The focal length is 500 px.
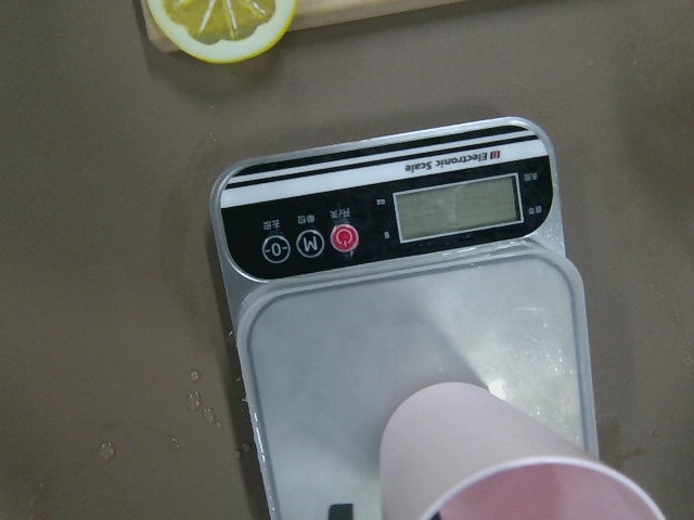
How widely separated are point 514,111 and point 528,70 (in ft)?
0.062

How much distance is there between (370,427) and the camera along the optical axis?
208mm

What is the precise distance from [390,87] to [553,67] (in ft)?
0.249

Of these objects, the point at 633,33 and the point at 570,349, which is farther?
the point at 633,33

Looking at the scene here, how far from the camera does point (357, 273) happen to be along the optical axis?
203 millimetres

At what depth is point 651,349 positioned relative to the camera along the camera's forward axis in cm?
25.3

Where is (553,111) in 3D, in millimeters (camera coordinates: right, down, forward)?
(95, -70, 233)

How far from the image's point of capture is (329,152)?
208 mm

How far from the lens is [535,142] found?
8.43 inches

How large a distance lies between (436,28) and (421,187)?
0.074 meters

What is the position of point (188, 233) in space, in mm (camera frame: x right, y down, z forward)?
(-72, -13, 227)

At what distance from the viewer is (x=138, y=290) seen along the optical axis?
0.752 feet

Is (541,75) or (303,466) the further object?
(541,75)

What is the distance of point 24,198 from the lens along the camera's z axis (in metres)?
0.220

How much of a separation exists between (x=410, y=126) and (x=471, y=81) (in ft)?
0.112

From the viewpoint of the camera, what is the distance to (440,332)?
8.08 inches

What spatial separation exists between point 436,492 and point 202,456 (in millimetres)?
147

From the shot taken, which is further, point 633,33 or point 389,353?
point 633,33

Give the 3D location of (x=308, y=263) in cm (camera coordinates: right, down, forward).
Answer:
(-1.6, 0.0, 21.2)

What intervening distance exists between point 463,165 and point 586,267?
0.086 m

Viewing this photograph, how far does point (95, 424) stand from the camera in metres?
0.236
